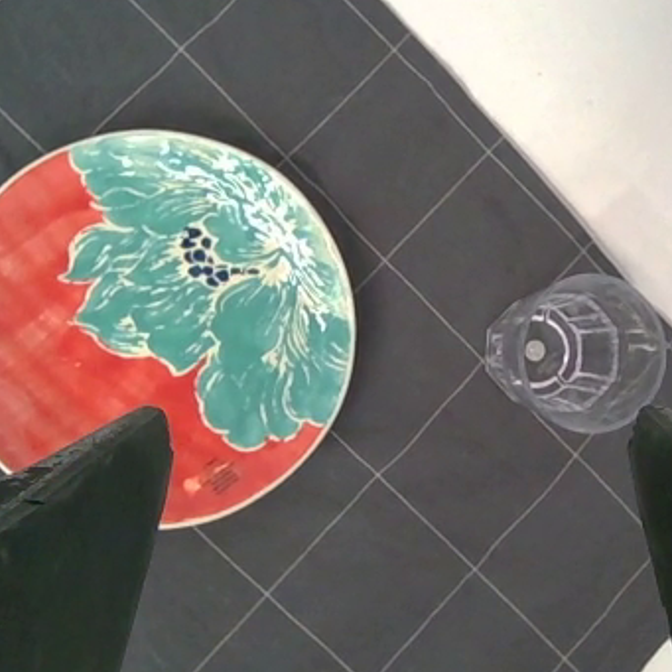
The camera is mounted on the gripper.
[INFO] remaining stroke from the jaw tips to the plate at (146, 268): 222 millimetres.
[INFO] the plate L/R of the jaws: Left.
